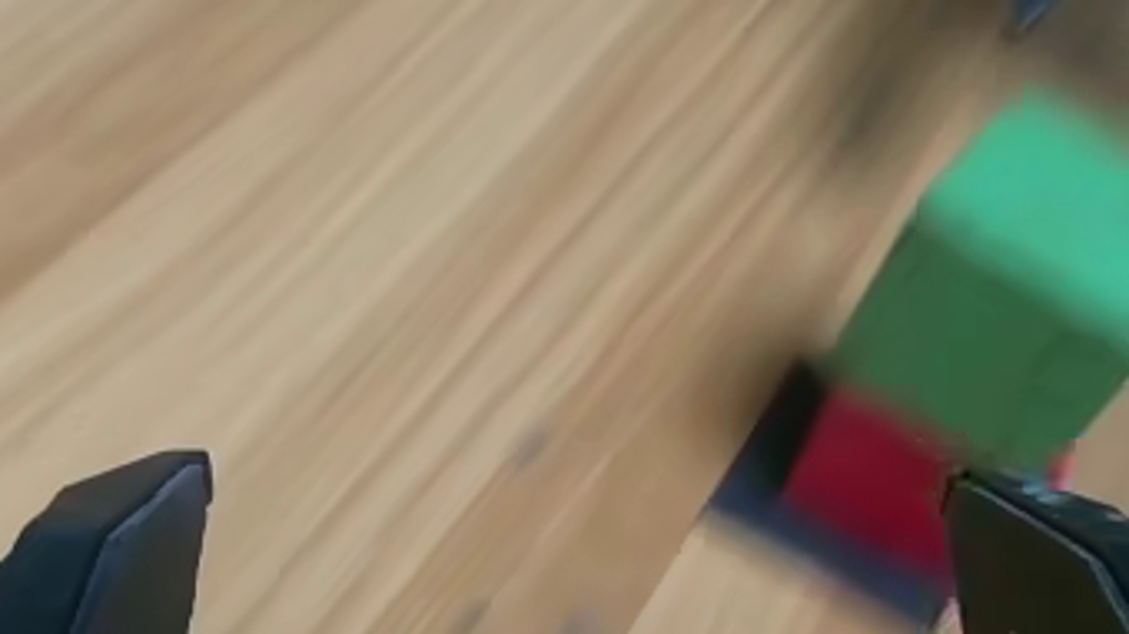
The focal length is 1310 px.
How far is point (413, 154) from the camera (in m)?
0.305
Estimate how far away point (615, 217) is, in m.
0.303
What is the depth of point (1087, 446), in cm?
28.1
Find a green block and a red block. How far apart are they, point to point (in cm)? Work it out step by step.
Green block: at (1057, 253), depth ≈ 19.7 cm
Red block: at (871, 473), depth ≈ 23.9 cm
Gap in the image plane ≈ 3.8 cm
Depth gap = 23.9 - 19.7 = 4.2 cm
Total distance = √(gap in the image plane² + depth gap²) = √(3.8² + 4.2²) = 5.7 cm
